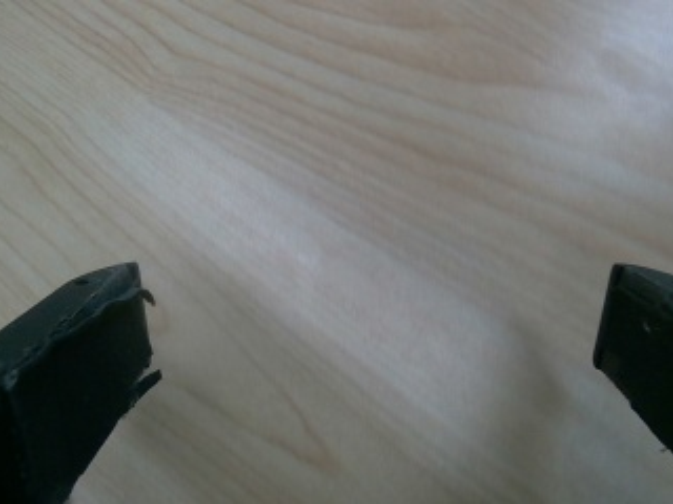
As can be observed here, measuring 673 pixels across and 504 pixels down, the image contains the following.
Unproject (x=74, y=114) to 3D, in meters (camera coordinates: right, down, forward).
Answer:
(-0.079, -0.041, 0.136)

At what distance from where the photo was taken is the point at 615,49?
0.491 feet

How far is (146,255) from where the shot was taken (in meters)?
0.118

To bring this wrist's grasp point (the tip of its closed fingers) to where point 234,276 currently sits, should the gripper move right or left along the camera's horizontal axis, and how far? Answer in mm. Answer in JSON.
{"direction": "left", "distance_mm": 34}

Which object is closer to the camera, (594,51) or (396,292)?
(396,292)

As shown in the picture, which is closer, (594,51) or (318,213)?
(318,213)

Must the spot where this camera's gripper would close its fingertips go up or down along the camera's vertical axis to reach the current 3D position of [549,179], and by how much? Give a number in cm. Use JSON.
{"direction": "up", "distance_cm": 2.9}

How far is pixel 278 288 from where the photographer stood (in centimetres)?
11.5

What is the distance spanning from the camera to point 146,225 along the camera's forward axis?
0.122 metres

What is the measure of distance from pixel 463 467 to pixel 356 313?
1.65 inches

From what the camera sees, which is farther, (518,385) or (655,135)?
(655,135)

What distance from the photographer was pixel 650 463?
10.2 cm

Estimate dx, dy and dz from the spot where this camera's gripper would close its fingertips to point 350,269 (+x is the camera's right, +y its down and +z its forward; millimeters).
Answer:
(-5, -4, 5)

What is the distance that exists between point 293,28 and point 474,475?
14.1cm

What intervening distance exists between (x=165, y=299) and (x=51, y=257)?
3.3 cm

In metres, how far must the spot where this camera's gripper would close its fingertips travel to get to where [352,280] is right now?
0.006

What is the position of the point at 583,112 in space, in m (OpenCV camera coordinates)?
(0.075, -0.043, 0.139)

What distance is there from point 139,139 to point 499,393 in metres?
0.119

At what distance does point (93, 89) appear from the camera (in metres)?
0.140

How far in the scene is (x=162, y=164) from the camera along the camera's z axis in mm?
129

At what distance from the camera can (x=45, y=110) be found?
0.447 ft

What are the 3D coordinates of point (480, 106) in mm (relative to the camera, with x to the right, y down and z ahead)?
(44, -45, 139)

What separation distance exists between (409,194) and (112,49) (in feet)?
0.350

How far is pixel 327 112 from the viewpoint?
0.450 ft
